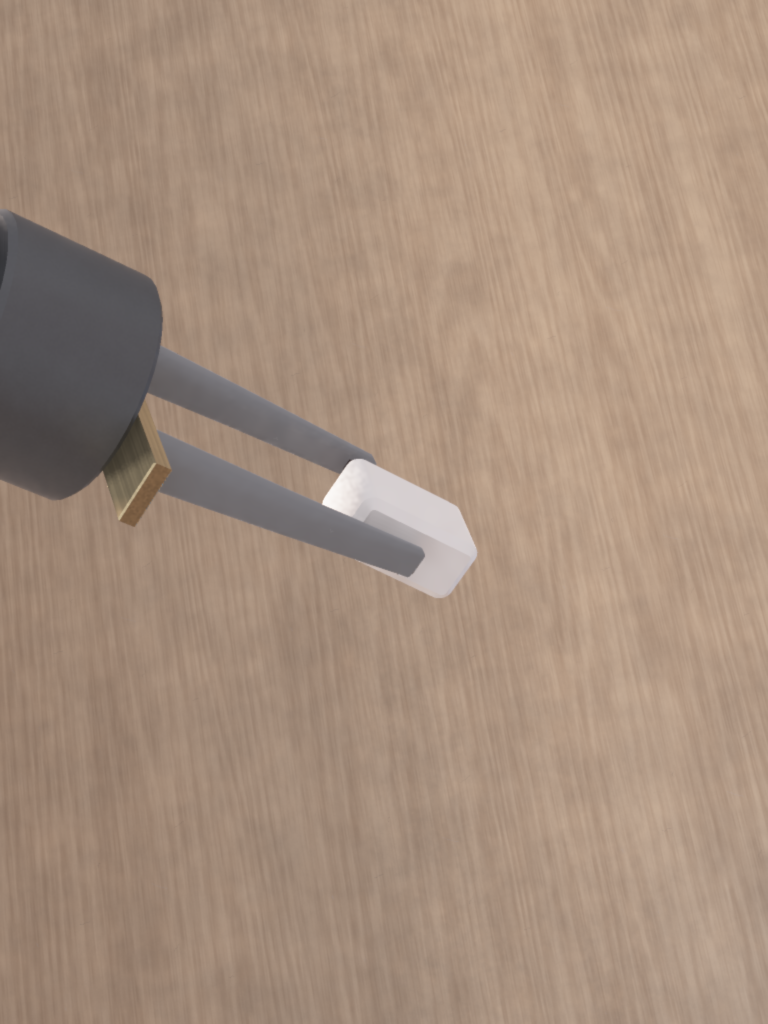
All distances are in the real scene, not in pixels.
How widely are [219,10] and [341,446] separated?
69.01 inches

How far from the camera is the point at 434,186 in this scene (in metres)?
2.228

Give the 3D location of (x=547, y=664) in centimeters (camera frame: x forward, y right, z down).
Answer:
(197.6, 15.7, 14.7)

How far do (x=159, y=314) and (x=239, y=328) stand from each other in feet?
5.130

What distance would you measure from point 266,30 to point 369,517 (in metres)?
1.775

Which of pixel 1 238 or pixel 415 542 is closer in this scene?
pixel 1 238

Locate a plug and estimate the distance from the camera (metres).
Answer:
[408, 523], 0.647 metres

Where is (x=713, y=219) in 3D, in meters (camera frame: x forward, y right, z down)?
(2.205, 0.354, -0.314)

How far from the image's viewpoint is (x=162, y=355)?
0.650m

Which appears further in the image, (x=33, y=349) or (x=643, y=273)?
(x=643, y=273)

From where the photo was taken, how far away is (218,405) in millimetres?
662

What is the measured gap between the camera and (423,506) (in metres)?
0.661

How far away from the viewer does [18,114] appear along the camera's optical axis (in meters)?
2.276

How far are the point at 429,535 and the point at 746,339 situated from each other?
5.061 feet

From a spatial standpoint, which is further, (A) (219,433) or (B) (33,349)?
(A) (219,433)

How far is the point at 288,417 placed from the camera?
674mm

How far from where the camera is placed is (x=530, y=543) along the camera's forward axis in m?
2.034

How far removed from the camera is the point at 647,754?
1.934 metres
